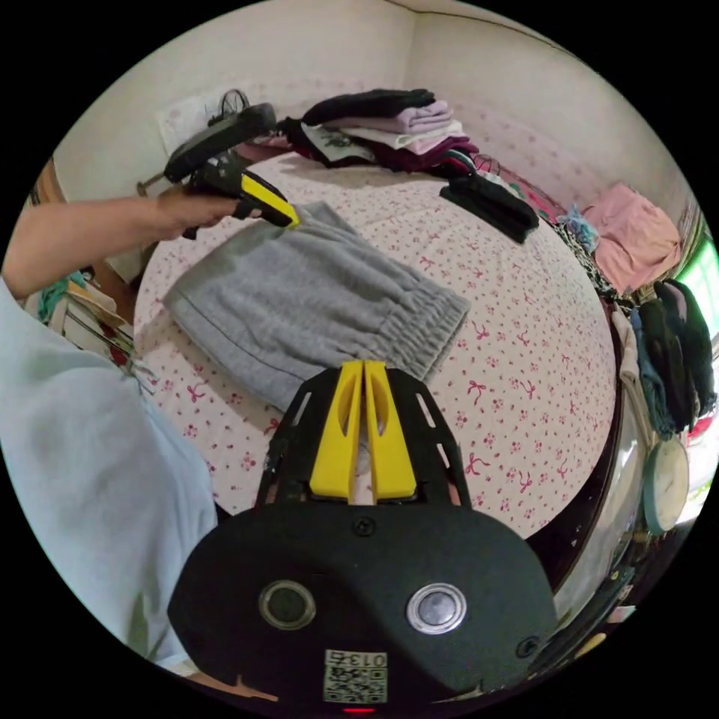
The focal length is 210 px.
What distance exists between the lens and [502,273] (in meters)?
0.399

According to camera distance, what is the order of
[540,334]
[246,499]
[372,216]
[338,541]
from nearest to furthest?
[338,541] < [246,499] < [540,334] < [372,216]

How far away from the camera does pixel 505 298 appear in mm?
368

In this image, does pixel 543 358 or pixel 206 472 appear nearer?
pixel 206 472

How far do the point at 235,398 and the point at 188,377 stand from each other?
0.099 m

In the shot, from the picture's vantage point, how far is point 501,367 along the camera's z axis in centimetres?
30.5

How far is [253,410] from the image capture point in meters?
0.255

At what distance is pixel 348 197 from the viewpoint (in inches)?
18.70

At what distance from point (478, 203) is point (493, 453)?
69.1 centimetres

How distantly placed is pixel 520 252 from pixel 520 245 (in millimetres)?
57

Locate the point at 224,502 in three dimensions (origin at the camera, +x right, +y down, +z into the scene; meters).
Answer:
(-0.179, 0.177, 0.206)

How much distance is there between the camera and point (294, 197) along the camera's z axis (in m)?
0.468

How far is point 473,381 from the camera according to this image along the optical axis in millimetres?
291

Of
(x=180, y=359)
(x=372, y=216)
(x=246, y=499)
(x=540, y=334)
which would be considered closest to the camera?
(x=246, y=499)

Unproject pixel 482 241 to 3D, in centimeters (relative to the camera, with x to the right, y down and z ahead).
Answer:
(32.2, -32.9, 44.3)

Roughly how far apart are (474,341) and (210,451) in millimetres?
432

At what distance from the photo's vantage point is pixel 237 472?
223mm

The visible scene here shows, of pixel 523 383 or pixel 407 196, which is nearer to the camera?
pixel 523 383

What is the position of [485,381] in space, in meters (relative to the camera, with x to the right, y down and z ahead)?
(0.194, 0.023, 0.293)

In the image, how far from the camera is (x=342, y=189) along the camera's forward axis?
49.5cm

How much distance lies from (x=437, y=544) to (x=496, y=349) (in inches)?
14.09

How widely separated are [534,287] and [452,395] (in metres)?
0.408

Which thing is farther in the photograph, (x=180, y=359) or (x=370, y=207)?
(x=370, y=207)
